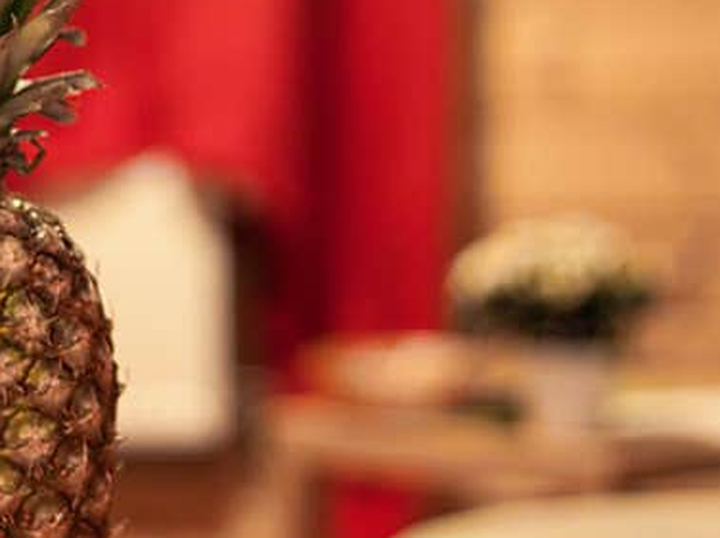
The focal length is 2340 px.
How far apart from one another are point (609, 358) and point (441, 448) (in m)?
0.24

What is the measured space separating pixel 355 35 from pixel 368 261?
0.39m

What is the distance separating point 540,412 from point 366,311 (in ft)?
3.74

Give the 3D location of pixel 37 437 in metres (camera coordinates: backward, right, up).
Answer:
(-0.92, -0.13, -0.07)

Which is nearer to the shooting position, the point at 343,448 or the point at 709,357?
the point at 343,448

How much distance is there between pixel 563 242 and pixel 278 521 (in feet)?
2.27

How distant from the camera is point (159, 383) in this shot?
13.0 feet

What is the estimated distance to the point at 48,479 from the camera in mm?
927

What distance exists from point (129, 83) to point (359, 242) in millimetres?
486

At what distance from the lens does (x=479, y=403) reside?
308 cm

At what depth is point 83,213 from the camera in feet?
13.1

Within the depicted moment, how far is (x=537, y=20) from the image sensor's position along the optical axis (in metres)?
4.08

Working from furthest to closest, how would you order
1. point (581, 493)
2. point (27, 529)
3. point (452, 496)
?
1. point (452, 496)
2. point (581, 493)
3. point (27, 529)

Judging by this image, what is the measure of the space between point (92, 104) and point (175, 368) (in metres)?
0.48

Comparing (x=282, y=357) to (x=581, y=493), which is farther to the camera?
(x=282, y=357)

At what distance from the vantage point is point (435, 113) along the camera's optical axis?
4.03 meters

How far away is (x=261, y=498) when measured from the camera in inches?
162

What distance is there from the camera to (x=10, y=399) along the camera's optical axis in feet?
3.02

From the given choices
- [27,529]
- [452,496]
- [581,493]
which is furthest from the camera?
[452,496]

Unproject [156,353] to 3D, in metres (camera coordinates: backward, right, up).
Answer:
(-3.96, -0.35, -0.14)

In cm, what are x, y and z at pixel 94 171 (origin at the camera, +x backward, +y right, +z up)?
(-402, -46, 17)

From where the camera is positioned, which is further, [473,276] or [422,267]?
[422,267]

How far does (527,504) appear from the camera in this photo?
2.77 m
